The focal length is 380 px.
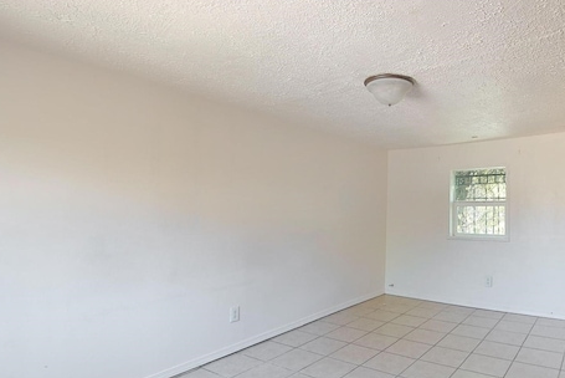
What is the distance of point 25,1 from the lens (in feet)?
5.78

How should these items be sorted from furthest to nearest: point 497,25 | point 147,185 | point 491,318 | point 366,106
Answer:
point 491,318 → point 366,106 → point 147,185 → point 497,25

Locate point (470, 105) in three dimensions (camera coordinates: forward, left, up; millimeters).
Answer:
(3008, -1533, 678)

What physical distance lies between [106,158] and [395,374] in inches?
99.0

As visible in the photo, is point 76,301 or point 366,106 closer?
point 76,301

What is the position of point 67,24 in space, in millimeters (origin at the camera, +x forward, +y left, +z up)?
(1954, 1039, 795)

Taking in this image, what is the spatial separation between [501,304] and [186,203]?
3.80 meters

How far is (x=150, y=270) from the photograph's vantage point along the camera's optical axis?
8.71 ft

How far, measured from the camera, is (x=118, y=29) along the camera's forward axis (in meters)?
1.98

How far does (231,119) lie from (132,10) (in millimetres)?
1502

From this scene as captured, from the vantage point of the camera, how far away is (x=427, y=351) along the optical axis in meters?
3.10

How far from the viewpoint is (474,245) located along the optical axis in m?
4.49

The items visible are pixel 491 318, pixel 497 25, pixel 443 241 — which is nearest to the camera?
pixel 497 25

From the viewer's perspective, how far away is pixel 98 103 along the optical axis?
8.13 feet

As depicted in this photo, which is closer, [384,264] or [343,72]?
[343,72]

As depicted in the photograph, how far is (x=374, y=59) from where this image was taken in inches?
86.4

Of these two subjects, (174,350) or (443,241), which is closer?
(174,350)

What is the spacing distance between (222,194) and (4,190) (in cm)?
144

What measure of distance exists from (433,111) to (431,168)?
1892mm

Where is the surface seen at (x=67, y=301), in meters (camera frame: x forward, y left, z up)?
(2.27, 1.26, -0.67)

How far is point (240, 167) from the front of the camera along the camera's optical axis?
331 centimetres

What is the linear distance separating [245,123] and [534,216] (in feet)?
11.1

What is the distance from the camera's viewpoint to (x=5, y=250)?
6.82 feet
